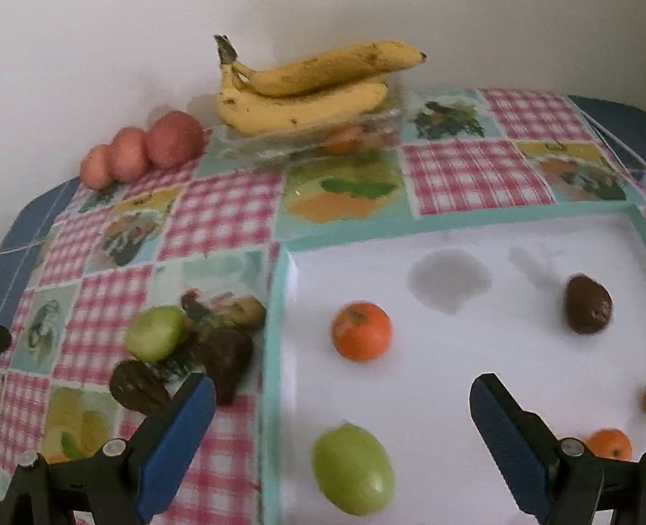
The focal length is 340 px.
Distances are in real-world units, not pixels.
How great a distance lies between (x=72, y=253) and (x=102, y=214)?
0.223 ft

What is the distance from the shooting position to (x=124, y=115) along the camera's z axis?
1.460ft

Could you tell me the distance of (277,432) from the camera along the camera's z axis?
174mm

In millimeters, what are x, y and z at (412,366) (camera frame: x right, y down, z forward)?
(54, 63, 194)

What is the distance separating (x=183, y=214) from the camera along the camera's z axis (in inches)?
13.22

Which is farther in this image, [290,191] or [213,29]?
[213,29]

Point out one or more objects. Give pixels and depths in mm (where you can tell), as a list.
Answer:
- white teal-rimmed tray (642, 235)
- smooth oval green fruit (353, 467): 137 mm

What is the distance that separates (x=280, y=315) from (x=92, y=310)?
9.05 inches

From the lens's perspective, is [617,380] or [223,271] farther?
[223,271]

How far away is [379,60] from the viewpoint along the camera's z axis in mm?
283

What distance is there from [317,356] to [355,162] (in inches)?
7.81

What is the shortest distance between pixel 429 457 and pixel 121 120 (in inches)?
23.45

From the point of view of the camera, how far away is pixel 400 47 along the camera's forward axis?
276 millimetres

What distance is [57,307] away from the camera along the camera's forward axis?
314 mm

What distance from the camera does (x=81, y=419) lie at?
8.74 inches

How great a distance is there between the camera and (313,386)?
20.0 centimetres

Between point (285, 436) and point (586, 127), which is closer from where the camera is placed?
point (285, 436)

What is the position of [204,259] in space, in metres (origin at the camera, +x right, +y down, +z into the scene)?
(-0.105, -0.004, 0.289)
